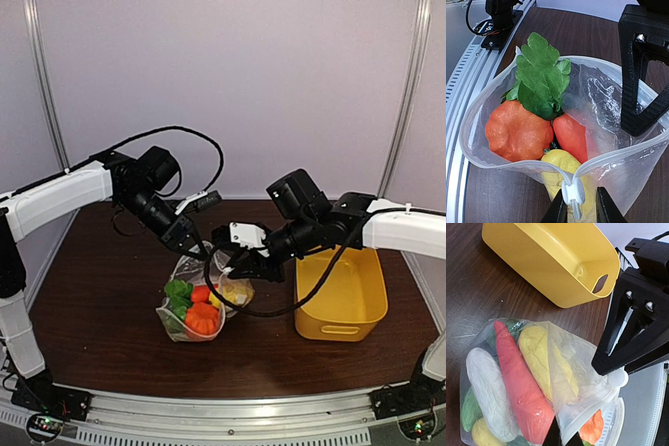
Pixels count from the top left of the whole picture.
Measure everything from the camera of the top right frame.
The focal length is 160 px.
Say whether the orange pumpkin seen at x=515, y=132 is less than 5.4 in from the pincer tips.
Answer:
Yes.
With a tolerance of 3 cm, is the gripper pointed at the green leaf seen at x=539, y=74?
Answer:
No.
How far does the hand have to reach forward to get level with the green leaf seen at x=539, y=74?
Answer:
Approx. 8 cm.
